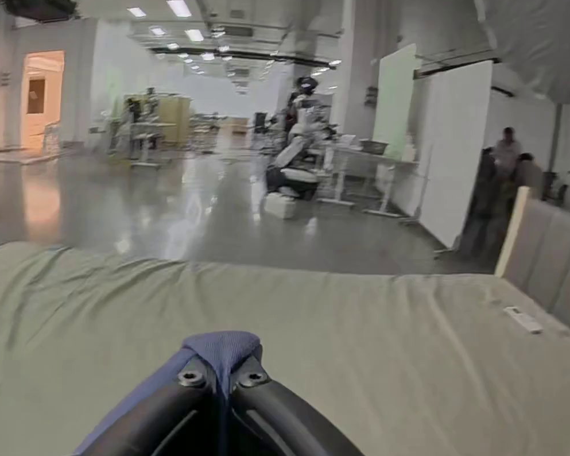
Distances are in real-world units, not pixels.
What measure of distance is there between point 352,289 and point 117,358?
0.716m

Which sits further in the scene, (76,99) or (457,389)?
(76,99)

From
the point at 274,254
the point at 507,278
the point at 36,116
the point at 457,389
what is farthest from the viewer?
the point at 36,116

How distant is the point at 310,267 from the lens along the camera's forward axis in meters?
2.370

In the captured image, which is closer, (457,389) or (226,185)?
(457,389)

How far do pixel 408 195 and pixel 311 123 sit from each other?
1518 mm

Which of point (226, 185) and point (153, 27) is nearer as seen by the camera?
point (226, 185)

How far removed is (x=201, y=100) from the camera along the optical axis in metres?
6.887

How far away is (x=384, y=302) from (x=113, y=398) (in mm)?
785

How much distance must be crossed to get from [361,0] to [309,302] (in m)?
6.316

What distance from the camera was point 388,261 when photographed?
8.800 ft

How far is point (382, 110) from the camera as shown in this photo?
441.5 cm

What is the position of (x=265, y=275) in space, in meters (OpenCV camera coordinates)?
(-0.060, 0.152, 1.030)

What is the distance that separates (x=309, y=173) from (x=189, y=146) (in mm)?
3688

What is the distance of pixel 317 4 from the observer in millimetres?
5999

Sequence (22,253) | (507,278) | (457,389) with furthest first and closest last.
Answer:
(507,278) → (22,253) → (457,389)

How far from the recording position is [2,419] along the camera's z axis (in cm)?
33.0

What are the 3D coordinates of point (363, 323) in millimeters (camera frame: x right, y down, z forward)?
(215, 254, 850)

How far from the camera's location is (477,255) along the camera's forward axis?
3.154 metres

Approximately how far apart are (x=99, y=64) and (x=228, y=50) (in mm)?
2943

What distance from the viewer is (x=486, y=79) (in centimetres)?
235.5

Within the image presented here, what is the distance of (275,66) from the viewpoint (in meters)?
6.802

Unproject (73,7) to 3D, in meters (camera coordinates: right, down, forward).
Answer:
(-4.289, -4.765, 4.845)
